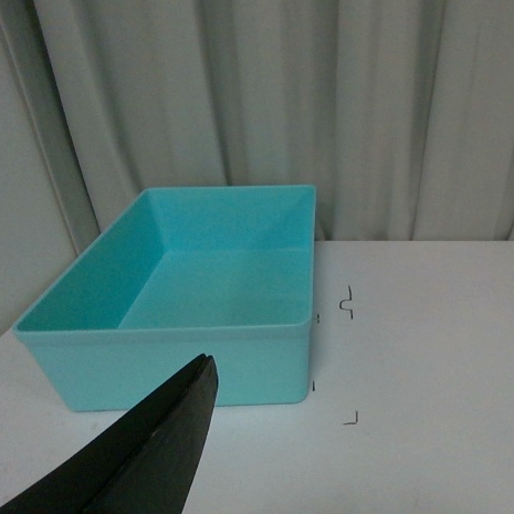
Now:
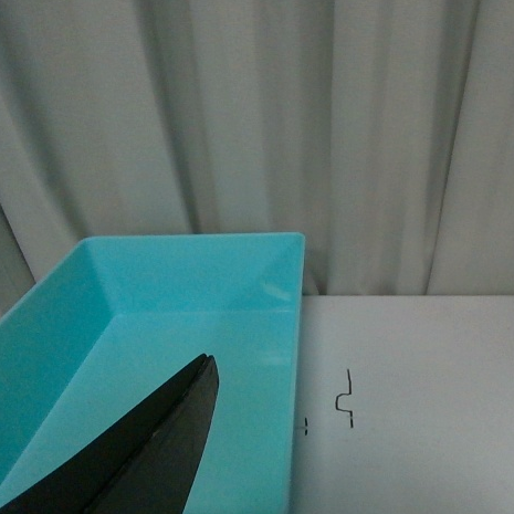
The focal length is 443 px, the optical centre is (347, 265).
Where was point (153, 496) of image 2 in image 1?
on the gripper
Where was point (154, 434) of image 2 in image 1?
on the gripper
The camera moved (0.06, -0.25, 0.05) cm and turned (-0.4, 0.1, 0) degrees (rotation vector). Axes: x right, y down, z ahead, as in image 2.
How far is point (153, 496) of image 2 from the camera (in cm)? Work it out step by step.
Match in image 1: it moves with the camera, so can't triangulate
Depth by eye: about 7.4 cm
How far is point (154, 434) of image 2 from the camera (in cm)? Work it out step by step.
Match in image 1: it moves with the camera, so can't triangulate
Depth by eye: about 7.3 cm
